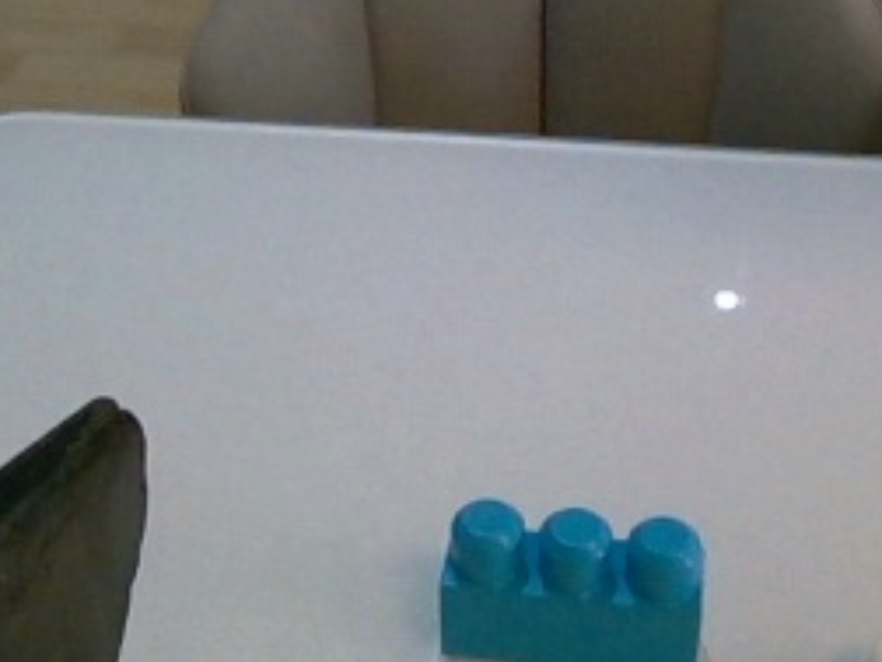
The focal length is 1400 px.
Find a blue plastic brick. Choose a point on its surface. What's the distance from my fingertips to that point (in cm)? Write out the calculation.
Where the fingertips would meet: pixel (703, 459), depth ≈ 10.2 cm
Blue plastic brick: pixel (565, 593), depth ≈ 49.4 cm
Forward = object depth - fingertip depth = 49.4 - 10.2 = 39.2 cm
Right of the fingertips ≈ -1.4 cm
Down from the fingertips ≈ 13.0 cm
Straight-line distance = √(forward² + right² + down²) = √(39.2² + (-1.4)² + 13.0²) = 41.3 cm
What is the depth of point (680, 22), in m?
0.949
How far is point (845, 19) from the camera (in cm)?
91.1
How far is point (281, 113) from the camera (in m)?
0.919
